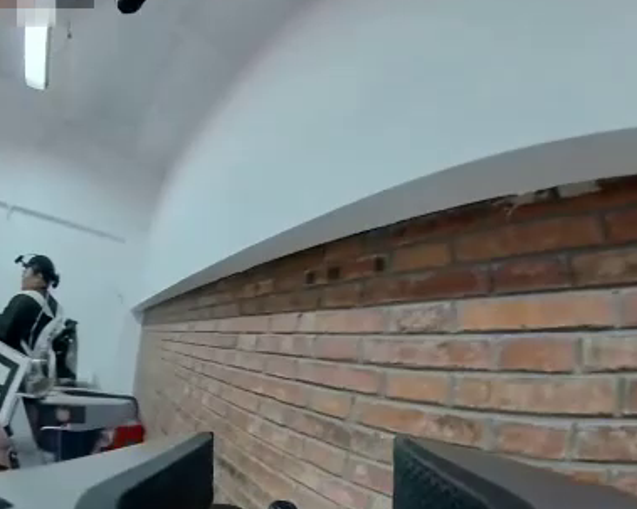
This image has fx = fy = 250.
The depth of point 273,432 exceeds that of point 471,103 by 19.4 cm.
A string stretched from point 236,424 to point 508,236 would measure 81.8 cm.
Going straight from point 244,152 to point 113,170 covers 267.9 cm.
Point 441,345 has a depth from the camera of 37.3 cm.
The z-distance from the camera to point 244,152 is 91.9 cm.
